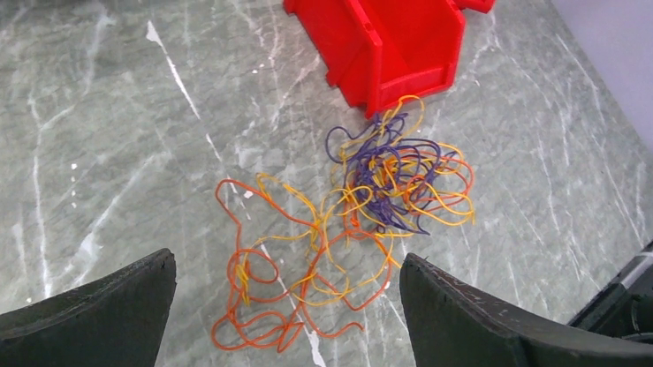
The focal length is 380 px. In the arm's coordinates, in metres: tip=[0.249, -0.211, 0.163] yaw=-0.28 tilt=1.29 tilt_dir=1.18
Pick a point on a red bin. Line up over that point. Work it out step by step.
Red bin: at (396, 59)
Spot straight below the gripper: (221, 308)
Error right in the picture ≈ 0.163 m
Error up in the picture ≈ 0.277 m
Picture right, in the arm's axes = (cos(yaw), sin(yaw)) = (cos(-0.28), sin(-0.28)) = (0.961, -0.276)
Picture up, in the arm's axes = (-sin(yaw), cos(yaw)) = (0.276, 0.961)
Move = error right × picture right + error up × picture up = 0.163 × (0.961, -0.276) + 0.277 × (0.276, 0.961) = (0.233, 0.221) m
Target = tip + move = (0.249, -0.211) + (0.233, 0.221) = (0.482, 0.010) m
Distance to move = √(0.233² + 0.221²) = 0.321 m
Already lined up (within 0.02 m)? 0.321 ≥ 0.02, so no
